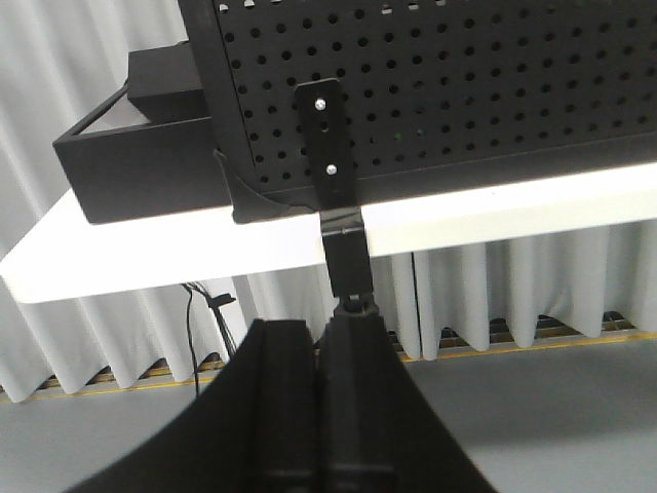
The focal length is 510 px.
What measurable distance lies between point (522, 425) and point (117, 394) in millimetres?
1062

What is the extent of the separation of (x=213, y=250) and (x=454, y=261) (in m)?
0.977

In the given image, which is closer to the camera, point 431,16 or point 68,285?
point 431,16

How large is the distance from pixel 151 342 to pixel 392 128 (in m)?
1.285

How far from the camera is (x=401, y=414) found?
0.253 feet

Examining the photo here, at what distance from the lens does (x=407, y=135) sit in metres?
0.341

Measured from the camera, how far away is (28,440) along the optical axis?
134.2cm

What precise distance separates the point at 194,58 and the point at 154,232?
14.3 cm

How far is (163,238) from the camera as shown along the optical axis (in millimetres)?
383

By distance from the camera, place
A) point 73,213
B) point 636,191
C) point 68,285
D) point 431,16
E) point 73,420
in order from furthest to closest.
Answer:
1. point 73,420
2. point 73,213
3. point 68,285
4. point 636,191
5. point 431,16

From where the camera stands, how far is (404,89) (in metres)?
0.326

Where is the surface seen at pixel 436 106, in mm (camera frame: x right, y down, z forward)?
(79, -77, 331)

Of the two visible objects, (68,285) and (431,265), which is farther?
(431,265)

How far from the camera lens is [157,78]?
1.250 ft

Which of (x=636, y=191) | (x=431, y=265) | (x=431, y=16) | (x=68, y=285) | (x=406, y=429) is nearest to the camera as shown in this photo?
(x=406, y=429)

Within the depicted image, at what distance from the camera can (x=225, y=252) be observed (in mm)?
363

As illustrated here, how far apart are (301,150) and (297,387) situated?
0.274m

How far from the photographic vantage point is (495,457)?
3.583 feet

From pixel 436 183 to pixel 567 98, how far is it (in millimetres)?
98

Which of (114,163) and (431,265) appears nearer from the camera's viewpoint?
(114,163)

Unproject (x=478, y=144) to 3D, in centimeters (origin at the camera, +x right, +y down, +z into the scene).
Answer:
(11.1, -5.5, 34.4)

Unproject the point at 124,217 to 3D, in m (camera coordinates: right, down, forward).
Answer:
(-0.156, -0.006, 0.413)

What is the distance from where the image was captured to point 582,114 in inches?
13.13
